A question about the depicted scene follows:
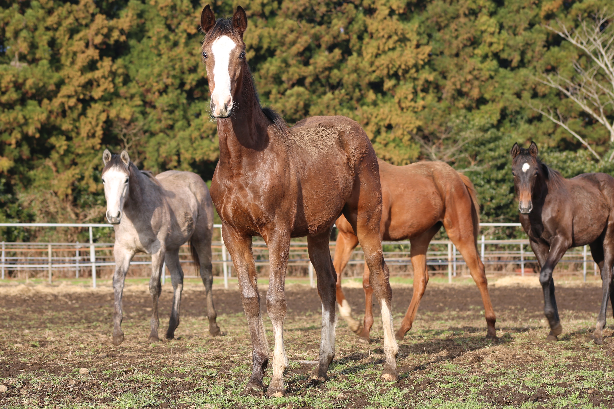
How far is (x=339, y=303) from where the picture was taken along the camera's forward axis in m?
15.2

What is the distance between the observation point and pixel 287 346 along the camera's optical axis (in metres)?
13.9

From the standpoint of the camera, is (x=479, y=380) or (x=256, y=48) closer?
(x=479, y=380)

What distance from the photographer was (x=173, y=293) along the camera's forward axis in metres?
23.4

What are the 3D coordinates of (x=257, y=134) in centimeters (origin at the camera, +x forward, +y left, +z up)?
(944, 39, 55)

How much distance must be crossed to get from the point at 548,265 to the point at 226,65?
684cm

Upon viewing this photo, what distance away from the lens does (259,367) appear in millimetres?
9241

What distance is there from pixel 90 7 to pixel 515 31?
1800 centimetres

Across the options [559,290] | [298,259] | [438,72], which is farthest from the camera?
[438,72]

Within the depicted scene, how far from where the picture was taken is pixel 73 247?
38827 millimetres

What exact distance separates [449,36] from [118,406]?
43.3 metres

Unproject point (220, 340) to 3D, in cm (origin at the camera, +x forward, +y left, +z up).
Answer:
(1509, 109, -172)

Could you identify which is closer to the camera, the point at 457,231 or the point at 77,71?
the point at 457,231

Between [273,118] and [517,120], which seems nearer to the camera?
[273,118]

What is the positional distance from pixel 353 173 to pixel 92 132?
35127mm

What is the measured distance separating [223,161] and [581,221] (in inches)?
284

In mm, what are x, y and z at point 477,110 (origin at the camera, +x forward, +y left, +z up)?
(50201, -7126, 3918)

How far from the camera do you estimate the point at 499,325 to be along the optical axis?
58.1ft

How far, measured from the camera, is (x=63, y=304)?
25.0m

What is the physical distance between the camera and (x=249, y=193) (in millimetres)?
9089

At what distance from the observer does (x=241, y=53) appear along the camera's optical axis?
8978 mm

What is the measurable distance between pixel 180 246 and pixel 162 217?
2502 mm

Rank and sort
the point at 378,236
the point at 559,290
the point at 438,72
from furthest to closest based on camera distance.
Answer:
the point at 438,72
the point at 559,290
the point at 378,236
